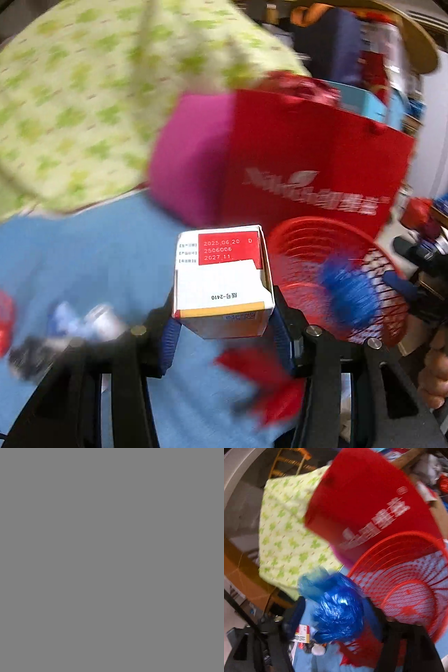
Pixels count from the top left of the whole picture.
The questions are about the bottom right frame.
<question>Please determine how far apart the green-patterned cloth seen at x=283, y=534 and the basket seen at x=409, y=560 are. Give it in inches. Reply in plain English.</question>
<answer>I get 45.9 inches.</answer>
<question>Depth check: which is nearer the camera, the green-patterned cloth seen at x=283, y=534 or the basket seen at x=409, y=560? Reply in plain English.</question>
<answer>That's the basket.</answer>
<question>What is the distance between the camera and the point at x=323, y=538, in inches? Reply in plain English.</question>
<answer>Roughly 13.9 inches.</answer>
